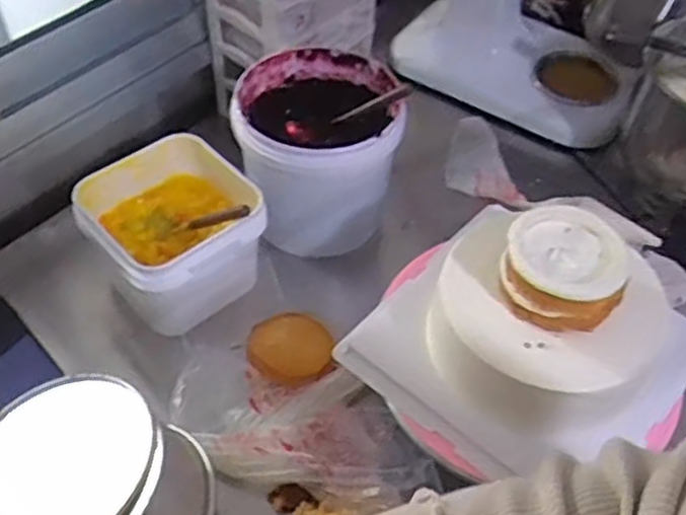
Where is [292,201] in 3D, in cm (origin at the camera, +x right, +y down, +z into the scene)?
(-6.0, -6.6, 88.3)

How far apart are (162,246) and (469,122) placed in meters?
0.476

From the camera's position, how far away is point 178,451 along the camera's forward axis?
69.0 centimetres

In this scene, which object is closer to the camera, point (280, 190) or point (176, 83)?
point (280, 190)

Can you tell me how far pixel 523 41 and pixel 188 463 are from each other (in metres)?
0.864

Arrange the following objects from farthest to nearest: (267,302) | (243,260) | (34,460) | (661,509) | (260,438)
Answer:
(267,302)
(243,260)
(260,438)
(34,460)
(661,509)

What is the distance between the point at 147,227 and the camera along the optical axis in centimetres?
88.4

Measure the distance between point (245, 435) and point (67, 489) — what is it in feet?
0.575

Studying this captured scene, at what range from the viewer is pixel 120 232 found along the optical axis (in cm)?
88.0

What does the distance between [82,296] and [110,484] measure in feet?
1.255

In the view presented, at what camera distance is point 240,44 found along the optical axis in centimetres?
99.2

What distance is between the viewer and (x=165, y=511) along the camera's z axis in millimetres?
660

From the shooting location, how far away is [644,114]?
95.4 centimetres

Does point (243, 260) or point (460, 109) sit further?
point (460, 109)

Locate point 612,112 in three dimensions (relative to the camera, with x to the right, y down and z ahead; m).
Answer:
(0.376, -0.203, 1.040)

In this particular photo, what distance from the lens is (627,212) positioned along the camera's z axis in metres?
0.978

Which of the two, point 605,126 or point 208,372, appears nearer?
point 208,372

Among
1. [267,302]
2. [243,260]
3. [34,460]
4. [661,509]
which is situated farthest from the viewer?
[267,302]

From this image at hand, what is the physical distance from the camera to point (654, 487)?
1.173 ft

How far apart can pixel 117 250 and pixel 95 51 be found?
1.755ft

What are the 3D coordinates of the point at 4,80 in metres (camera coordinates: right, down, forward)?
(-0.563, -0.294, 1.251)

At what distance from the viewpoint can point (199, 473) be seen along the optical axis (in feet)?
2.243

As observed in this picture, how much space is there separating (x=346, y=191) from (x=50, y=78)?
648mm
